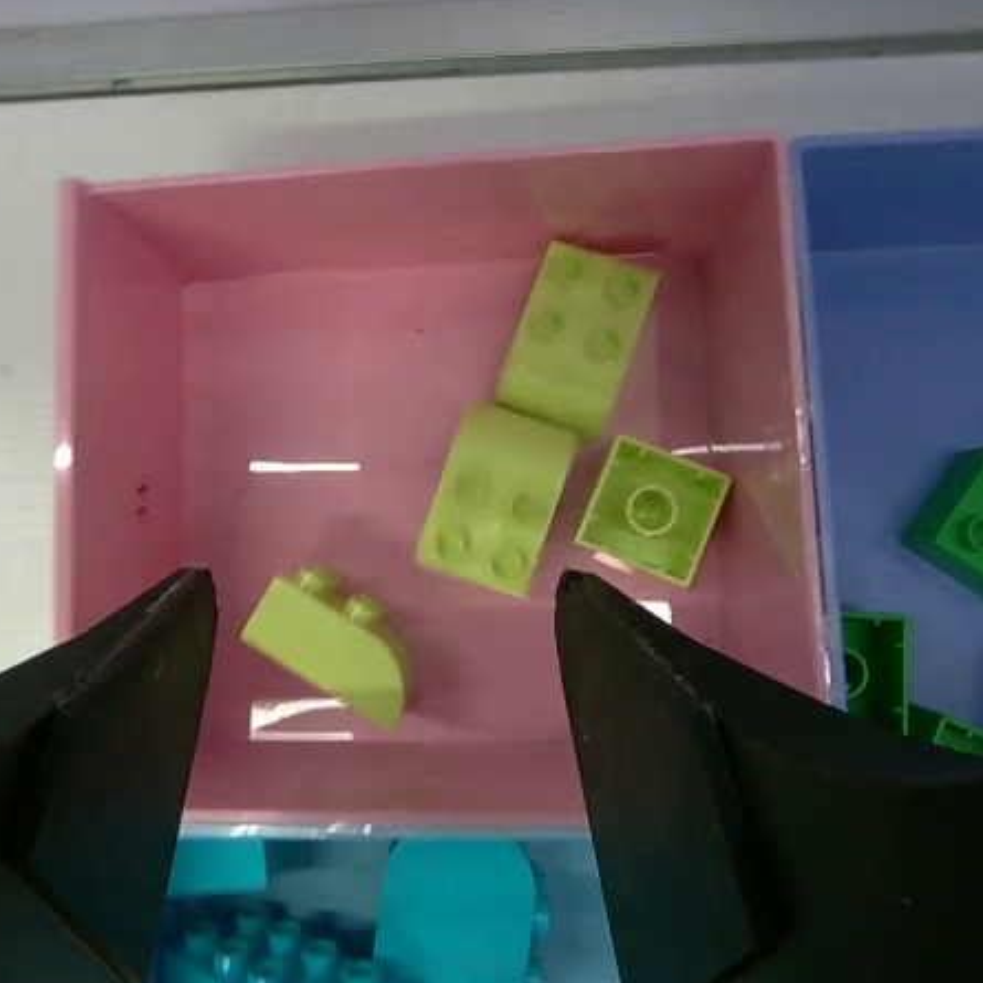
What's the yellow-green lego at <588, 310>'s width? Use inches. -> The yellow-green lego at <588, 310>: about 1.2 inches.
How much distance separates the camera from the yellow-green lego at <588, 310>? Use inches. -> Roughly 9.4 inches.
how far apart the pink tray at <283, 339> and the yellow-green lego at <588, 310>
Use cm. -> Around 9.2 centimeters, point to point.
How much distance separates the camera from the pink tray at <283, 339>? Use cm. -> It's about 26.8 centimeters away.
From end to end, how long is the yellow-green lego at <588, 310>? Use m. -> I'd put the yellow-green lego at <588, 310> at 0.047 meters.
